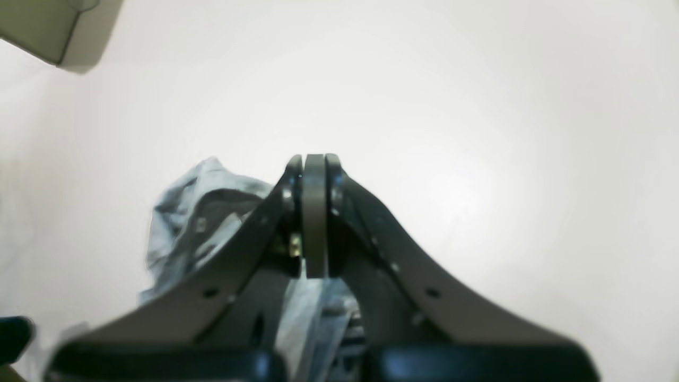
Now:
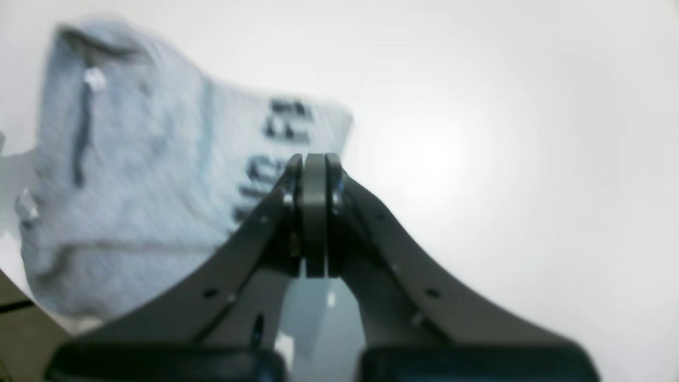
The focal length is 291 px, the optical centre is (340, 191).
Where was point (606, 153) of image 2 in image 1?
[613, 162]
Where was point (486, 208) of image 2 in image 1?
[528, 244]
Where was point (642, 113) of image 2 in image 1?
[626, 120]
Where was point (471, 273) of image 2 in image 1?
[542, 311]
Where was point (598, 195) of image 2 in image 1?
[626, 200]
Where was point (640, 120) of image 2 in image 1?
[628, 126]
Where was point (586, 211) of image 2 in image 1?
[623, 219]
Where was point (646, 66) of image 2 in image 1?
[609, 83]
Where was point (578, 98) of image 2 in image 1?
[564, 127]
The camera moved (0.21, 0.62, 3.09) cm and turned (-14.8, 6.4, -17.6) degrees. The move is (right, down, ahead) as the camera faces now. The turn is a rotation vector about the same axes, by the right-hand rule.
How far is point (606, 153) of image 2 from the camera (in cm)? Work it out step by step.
Same point in image 1: (613, 162)
Lens distortion: small
Without the rotation = (613, 162) rotated by (14.8, -6.4, 17.6) degrees = (570, 166)
Disparity in x = 570 - 606 = -36 px
Pixels from centre = 570 - 340 = 230 px
Depth = (focal length * move right - pixels from centre * move ahead) / disparity = (291 * 0.21 - 230 * 3.09) / (-36) = (61.11 - 710.7) / (-36) = -649.59 / (-36) = 18.0 cm
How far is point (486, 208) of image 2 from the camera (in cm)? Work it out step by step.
Same point in image 1: (528, 244)
Lens distortion: small
Without the rotation = (528, 244) rotated by (14.8, -6.4, 17.6) degrees = (469, 213)
Disparity in x = 469 - 486 = -17 px
Pixels from centre = 469 - 340 = 129 px
Depth = (focal length * move right - pixels from centre * move ahead) / disparity = (291 * 0.21 - 129 * 3.09) / (-17) = (61.11 - 398.61) / (-17) = -337.5 / (-17) = 19.9 cm
